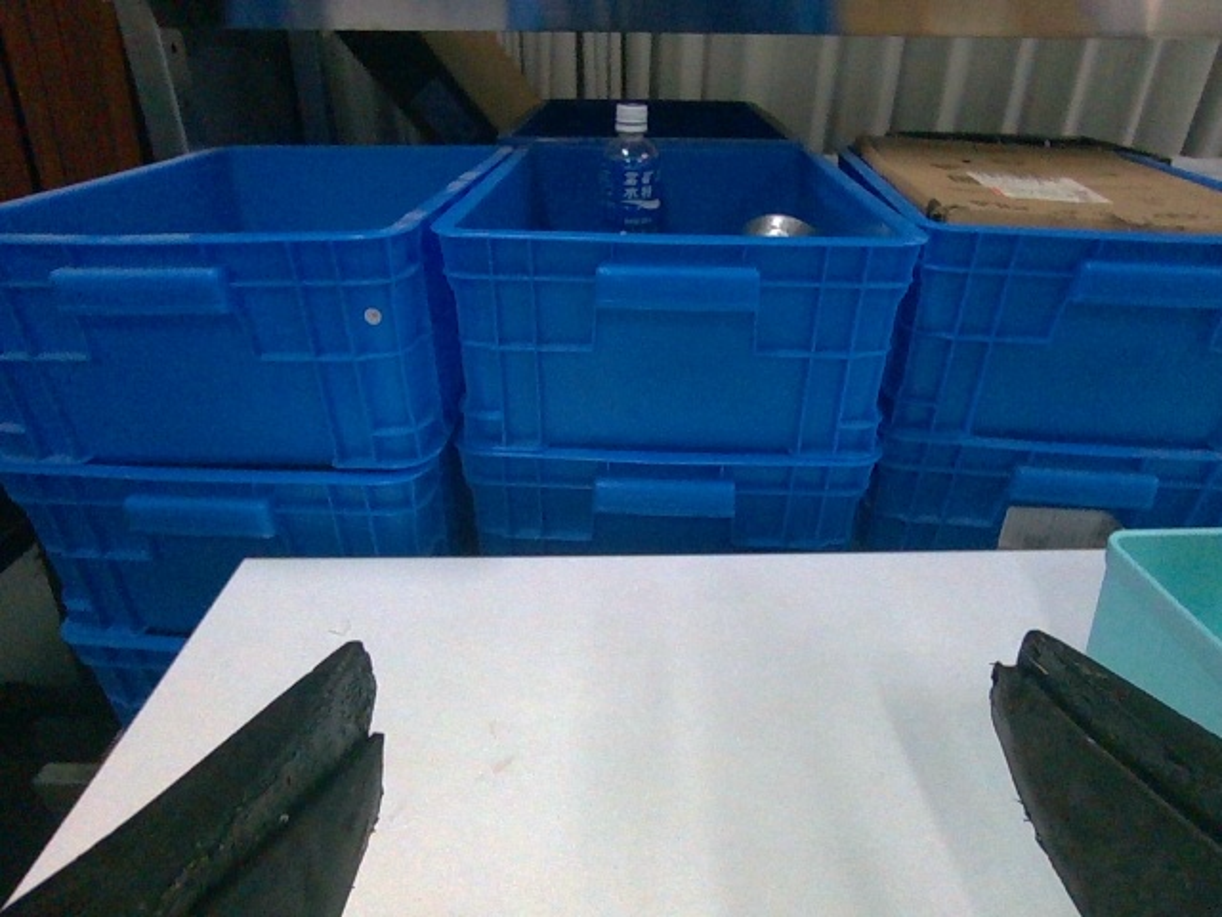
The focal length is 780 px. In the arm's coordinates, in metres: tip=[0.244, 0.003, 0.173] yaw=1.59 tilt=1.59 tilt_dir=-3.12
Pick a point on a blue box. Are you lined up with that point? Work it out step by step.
Blue box: pixel (697, 335)
Spot straight below the gripper: below the picture
Error right in the picture ~ 0.040 m
Error up in the picture ~ 0.417 m
Picture right, in the arm's axes = (cos(yaw), sin(yaw)) = (cos(1.59), sin(1.59)) = (-0.019, 1.000)
Picture up, in the arm's axes = (-sin(yaw), cos(yaw)) = (-1.000, -0.019)
Move = error right * picture right + error up * picture up = 0.040 * (-0.019, 1.000) + 0.417 * (-1.000, -0.019) = (-0.418, 0.032) m
Goal = tip + move = (0.244, 0.003) + (-0.418, 0.032) = (-0.174, 0.035) m
Distance to move = sqrt((-0.418)**2 + 0.032**2) = 0.419 m
Lined up (within 0.02 m)? 0.419 >= 0.02, so no
